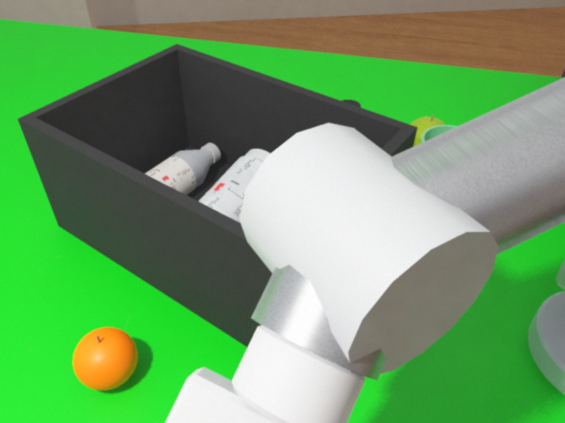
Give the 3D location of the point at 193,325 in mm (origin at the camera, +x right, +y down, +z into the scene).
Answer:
(-101, 130, 580)

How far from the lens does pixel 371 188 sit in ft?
0.906

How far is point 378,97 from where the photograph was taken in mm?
980

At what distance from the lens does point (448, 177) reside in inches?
11.21

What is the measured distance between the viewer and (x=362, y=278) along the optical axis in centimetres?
25.1

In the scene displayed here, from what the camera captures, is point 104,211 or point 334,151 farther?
point 104,211

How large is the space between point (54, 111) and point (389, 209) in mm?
488

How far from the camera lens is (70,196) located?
61.8cm

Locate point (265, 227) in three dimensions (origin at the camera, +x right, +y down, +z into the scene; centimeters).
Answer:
(-1.0, 1.0, 30.8)

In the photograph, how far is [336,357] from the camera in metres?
0.268

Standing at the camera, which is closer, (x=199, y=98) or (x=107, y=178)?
(x=107, y=178)

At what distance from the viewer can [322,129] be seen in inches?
12.56

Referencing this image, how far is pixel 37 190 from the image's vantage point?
0.755 metres

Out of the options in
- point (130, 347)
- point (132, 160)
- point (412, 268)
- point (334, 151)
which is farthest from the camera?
point (132, 160)

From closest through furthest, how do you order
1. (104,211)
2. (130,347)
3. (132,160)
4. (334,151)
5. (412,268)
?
(412,268) → (334,151) → (130,347) → (104,211) → (132,160)

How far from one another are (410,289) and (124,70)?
0.555m

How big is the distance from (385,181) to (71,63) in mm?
980

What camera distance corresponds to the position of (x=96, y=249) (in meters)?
0.664

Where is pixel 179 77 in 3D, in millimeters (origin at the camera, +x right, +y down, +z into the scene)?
(-153, -199, 759)

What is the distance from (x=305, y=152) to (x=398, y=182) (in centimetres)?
5.9

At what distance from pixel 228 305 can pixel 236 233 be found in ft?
0.376

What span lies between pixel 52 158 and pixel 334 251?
0.443m

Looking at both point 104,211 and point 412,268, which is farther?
point 104,211
